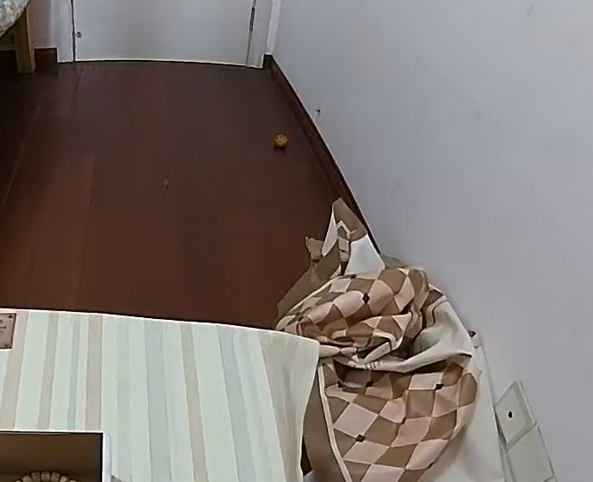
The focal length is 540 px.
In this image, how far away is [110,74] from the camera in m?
2.206

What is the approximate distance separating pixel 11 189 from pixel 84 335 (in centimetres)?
110.9

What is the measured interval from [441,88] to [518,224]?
0.380m

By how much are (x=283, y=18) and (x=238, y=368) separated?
2.077 m

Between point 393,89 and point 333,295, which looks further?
point 393,89

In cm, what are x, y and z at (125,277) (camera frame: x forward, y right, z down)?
(124.1, -40.2, 8.1)

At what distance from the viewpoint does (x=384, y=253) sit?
1.375m

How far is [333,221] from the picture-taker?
1157 millimetres

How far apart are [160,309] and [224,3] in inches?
65.07

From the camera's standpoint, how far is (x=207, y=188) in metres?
1.614

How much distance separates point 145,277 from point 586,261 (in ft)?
3.131

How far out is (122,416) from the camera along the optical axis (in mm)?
463

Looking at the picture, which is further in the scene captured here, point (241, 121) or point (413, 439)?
point (241, 121)

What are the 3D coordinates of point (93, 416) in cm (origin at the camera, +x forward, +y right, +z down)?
(45.4, -18.4, 15.9)

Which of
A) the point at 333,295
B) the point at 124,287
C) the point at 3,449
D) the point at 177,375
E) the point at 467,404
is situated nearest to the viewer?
the point at 3,449

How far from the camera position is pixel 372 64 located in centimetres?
146.2

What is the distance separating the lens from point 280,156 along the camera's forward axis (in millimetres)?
1864

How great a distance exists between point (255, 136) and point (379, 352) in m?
1.222

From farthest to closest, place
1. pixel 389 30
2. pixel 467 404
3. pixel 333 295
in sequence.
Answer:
pixel 389 30
pixel 333 295
pixel 467 404

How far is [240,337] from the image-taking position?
57.5 centimetres

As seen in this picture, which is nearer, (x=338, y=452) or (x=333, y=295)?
(x=338, y=452)

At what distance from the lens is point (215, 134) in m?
1.899

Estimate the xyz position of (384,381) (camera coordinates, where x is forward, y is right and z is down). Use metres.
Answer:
(0.903, 0.155, 0.230)
